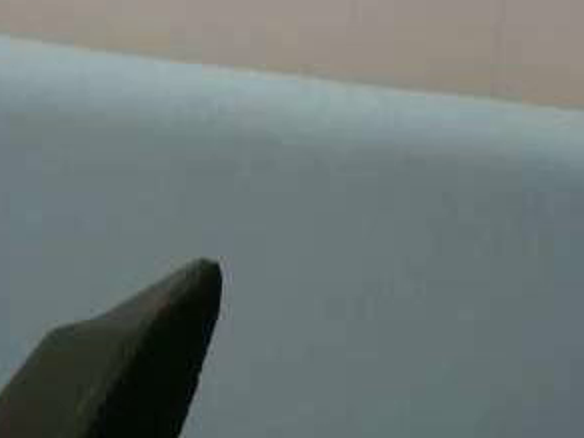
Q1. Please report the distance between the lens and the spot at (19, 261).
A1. It's roughly 71.9 cm from the lens.

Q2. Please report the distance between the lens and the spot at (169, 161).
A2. It's roughly 68.0 cm from the lens.

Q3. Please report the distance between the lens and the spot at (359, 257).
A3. It's roughly 66.2 cm from the lens.

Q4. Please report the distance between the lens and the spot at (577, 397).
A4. It's roughly 62.9 cm from the lens.

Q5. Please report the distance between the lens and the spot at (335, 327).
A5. It's roughly 67.6 cm from the lens.

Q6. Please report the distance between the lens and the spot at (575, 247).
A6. It's roughly 61.2 cm from the lens.

